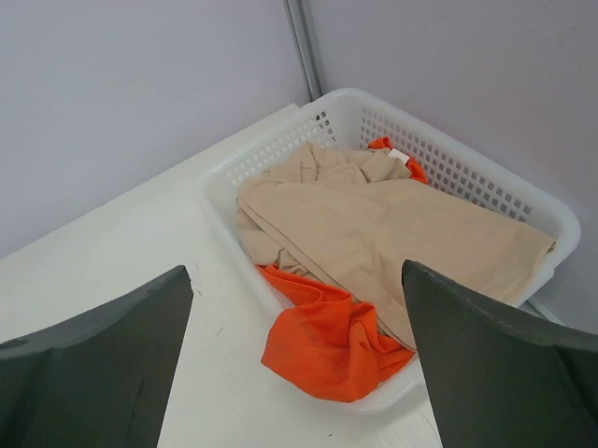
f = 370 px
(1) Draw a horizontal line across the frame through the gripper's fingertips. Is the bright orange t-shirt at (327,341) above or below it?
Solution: below
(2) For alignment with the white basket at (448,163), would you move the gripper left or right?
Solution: right
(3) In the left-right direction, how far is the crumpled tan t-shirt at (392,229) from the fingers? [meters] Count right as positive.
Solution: 0.091
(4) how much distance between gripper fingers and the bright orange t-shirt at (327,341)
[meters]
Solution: 0.182
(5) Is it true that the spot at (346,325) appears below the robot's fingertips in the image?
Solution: yes
